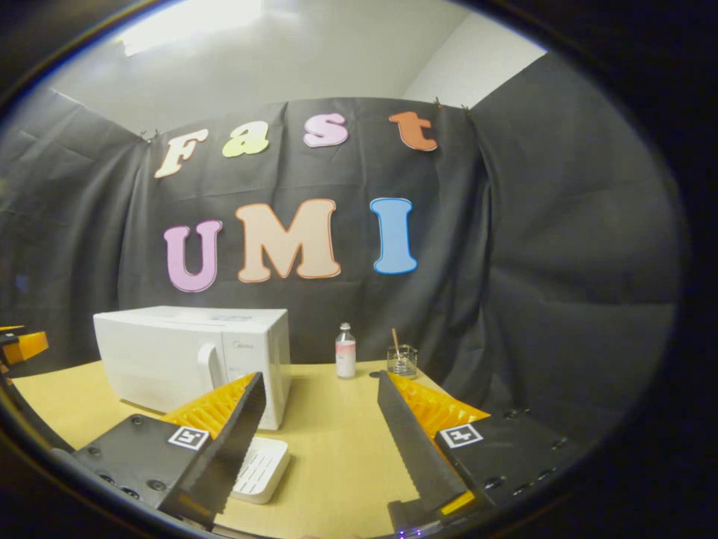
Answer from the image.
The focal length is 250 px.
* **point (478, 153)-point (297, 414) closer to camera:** point (297, 414)
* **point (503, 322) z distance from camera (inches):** 31.9
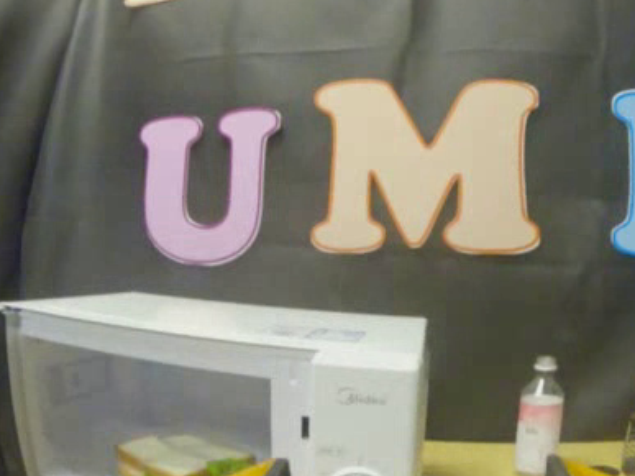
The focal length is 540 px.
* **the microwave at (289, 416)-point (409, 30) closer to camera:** microwave at (289, 416)
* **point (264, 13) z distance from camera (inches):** 36.5
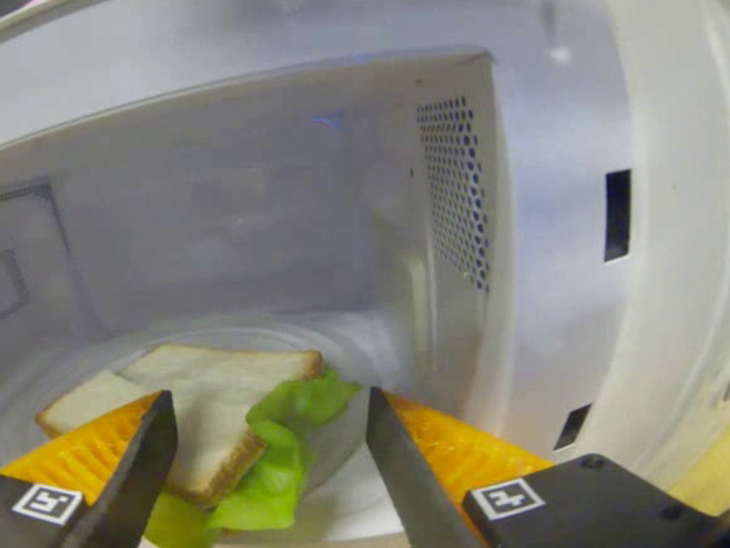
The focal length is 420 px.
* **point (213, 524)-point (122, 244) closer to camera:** point (213, 524)
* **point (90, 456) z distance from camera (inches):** 3.4
